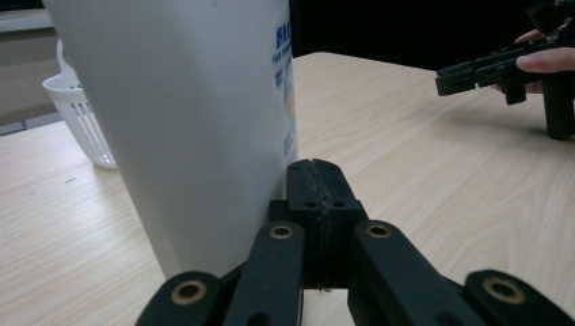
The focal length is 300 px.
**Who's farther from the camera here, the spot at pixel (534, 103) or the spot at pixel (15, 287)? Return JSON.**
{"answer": "spot at pixel (534, 103)"}

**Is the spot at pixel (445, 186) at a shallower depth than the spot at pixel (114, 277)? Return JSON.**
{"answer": false}

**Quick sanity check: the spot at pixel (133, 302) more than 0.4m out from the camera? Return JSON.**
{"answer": false}

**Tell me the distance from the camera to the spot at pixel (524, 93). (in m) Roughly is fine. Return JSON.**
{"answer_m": 0.32}

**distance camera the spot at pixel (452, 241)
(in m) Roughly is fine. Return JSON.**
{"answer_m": 0.22}

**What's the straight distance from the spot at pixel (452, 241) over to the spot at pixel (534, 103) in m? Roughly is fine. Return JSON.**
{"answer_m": 0.36}

